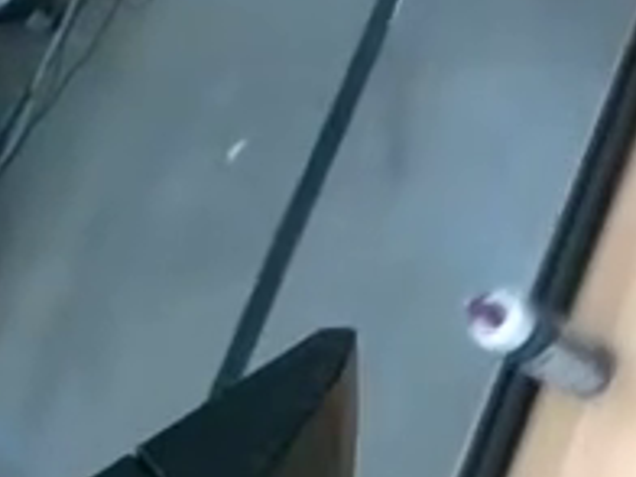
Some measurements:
Say which is more distant from the camera: point (264, 270) or point (92, 11).
Answer:
point (92, 11)
For my depth test, please say which of point (128, 387) and point (455, 131) is the farther object.
Answer:
point (128, 387)
Is point (575, 56) less than 100 cm away from where the picture was taken? Return a boolean.
Answer:
false
